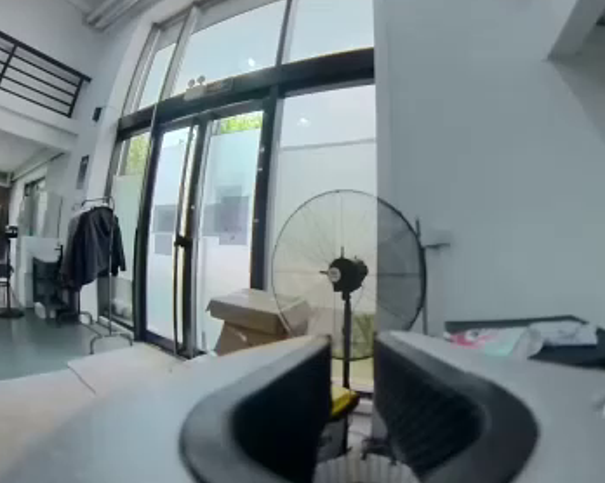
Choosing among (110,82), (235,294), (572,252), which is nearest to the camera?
(572,252)

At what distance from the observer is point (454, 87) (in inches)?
48.20

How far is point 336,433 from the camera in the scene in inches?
39.35

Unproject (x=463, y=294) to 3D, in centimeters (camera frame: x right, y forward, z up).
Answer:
(83.8, 123.4, -30.4)

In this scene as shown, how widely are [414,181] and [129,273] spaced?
3212 millimetres

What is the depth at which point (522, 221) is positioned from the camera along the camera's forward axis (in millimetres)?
1092

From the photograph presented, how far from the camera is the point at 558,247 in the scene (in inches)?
39.37

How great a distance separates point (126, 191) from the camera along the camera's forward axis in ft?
9.846

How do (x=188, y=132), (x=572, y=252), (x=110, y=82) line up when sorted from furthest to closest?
(x=110, y=82) → (x=188, y=132) → (x=572, y=252)

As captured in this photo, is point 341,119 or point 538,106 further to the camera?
point 341,119

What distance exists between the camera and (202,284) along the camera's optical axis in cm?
239.7

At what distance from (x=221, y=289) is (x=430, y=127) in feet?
6.737

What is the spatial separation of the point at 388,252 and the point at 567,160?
116.1cm

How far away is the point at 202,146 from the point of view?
7.932ft

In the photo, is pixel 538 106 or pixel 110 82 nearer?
pixel 538 106

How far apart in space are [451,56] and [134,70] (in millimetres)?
4195

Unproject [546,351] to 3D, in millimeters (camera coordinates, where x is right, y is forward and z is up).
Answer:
(700, 563, -360)

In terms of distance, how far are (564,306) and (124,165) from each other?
4465mm

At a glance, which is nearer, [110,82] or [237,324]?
[237,324]

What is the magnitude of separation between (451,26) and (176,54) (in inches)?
125.55

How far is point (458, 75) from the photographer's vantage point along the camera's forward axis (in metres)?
1.210

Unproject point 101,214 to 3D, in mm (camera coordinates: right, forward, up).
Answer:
(-2108, 2466, 222)

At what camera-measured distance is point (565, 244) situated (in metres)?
0.982
